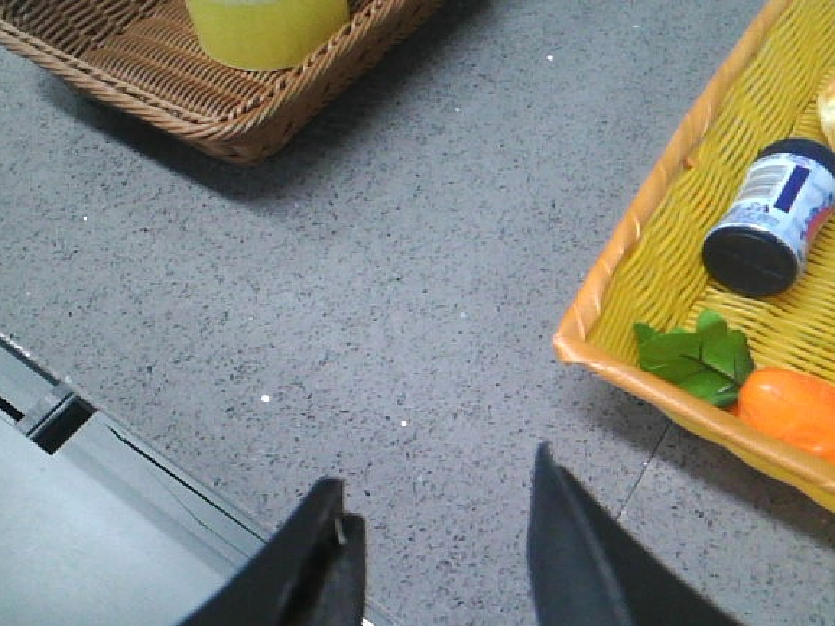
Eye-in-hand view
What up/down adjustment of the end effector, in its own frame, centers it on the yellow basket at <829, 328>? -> 55 mm down.
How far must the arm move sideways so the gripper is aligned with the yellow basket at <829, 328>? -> 197 mm to the right.
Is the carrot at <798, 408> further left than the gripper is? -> No.
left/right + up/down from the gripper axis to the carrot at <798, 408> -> 148 mm to the right; 63 mm down.
